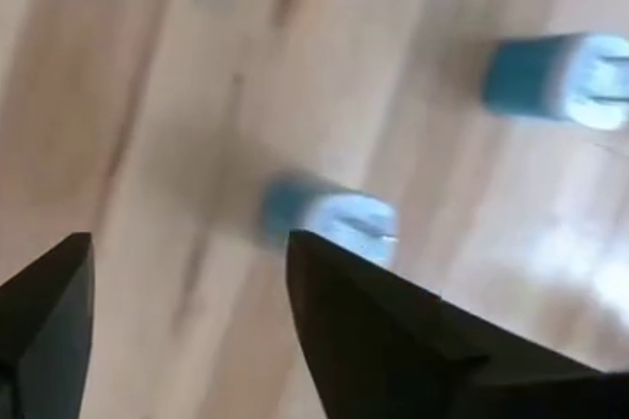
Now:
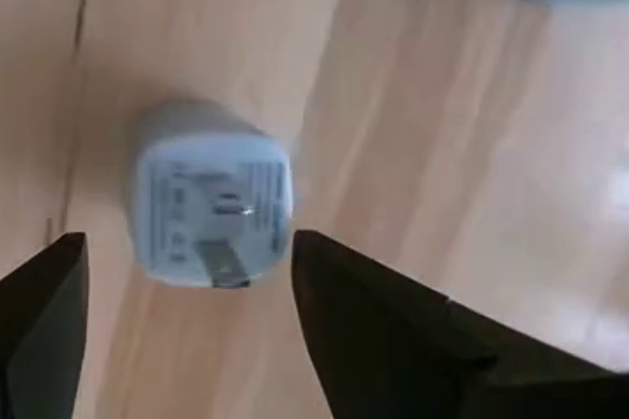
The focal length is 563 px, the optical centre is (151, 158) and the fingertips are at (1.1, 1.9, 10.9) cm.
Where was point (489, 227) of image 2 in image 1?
[469, 263]
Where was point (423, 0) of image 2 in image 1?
[437, 111]
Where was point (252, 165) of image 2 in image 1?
[377, 216]
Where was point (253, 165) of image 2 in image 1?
[378, 216]
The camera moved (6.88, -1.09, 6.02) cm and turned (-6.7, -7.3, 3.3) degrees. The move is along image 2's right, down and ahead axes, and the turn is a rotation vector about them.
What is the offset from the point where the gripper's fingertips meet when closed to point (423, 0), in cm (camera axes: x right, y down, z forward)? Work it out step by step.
Match in image 1: (437, 111)
Lens distortion: small
With the camera's turn undone = (437, 111) rotated by (6.7, 7.3, -3.3) degrees = (535, 17)
Disparity in x = 535 - 423 = 112 px
Pixels from centre = 535 - 151 = 384 px
Depth = (focal length * move right - pixels from centre * move ahead) / disparity = (563 * 6.88 - 384 * 6.02) / 112 = (3873.44 - 2311.68) / 112 = 1561.76 / 112 = 13.9 cm
Right of the camera = (x - centre x) * depth / focal length = (423 - 151) * 13.9 / 563 = 6.7 cm
Down from the camera = (y - centre y) * depth / focal length = (0 - 158) * 13.9 / 563 = -3.9 cm
Offset = (right, down, depth) - fingertips = (6.7, -3.9, 13.9) - (1.1, 1.9, 10.9) = (5.6, -5.8, 3.0) cm
Between the fingers? no
